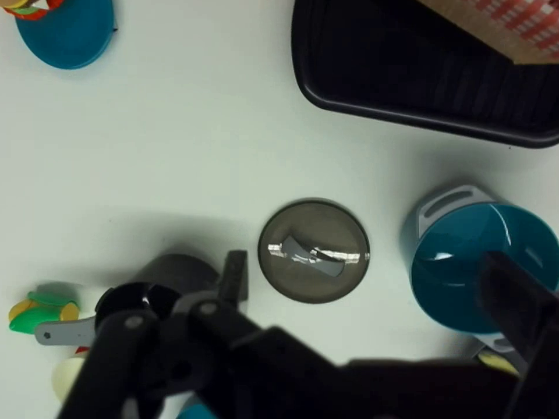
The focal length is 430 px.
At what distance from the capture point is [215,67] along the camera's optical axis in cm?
39.8

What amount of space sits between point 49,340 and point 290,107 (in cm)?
32.6

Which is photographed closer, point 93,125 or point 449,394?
point 449,394

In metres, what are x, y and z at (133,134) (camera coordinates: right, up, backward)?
(-0.146, 0.075, -0.426)

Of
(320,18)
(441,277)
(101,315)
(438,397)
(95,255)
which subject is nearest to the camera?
(438,397)

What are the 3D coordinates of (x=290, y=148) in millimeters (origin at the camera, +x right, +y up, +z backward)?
(11, 59, -411)

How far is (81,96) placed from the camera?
422 millimetres

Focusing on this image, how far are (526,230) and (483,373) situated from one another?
315mm

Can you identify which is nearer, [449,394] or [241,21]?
[449,394]

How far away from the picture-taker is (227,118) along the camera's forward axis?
1.344ft

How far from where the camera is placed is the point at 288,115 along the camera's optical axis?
40.2 cm

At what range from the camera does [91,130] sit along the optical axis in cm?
43.1

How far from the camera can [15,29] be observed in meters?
0.413

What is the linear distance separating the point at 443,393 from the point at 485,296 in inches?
3.08

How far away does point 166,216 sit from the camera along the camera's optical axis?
44.8 centimetres

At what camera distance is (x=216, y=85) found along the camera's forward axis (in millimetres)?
402

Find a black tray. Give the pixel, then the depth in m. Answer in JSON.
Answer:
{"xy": [427, 88], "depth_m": 0.376}

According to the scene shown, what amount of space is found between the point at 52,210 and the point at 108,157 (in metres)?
0.093
